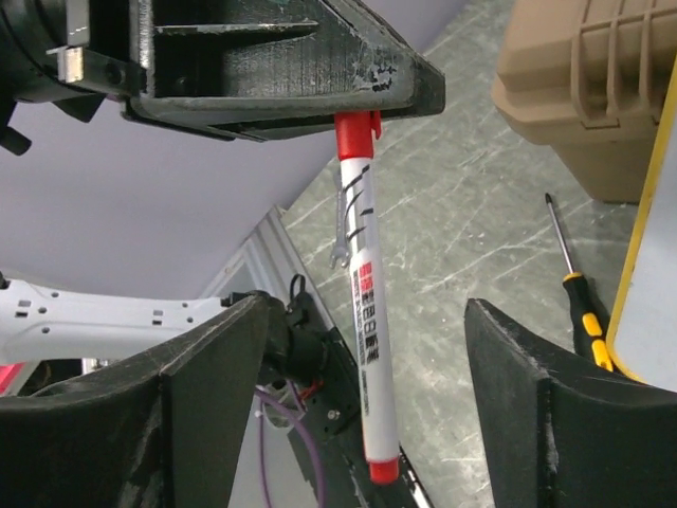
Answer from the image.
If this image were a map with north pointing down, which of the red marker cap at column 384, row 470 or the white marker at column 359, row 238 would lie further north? the red marker cap
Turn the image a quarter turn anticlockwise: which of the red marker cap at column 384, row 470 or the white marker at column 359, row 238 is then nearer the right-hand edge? the red marker cap
